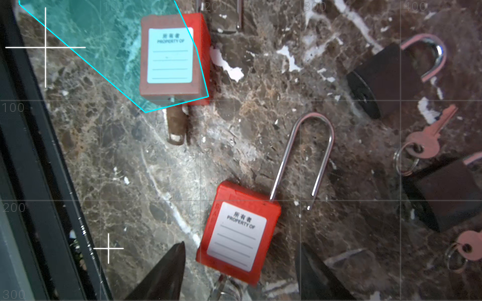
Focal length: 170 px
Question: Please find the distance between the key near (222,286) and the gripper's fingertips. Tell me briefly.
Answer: I estimate 44 mm.

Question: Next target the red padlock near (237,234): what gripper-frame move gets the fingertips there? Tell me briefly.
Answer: You'd move 0 mm right, 5 mm up and 6 mm forward.

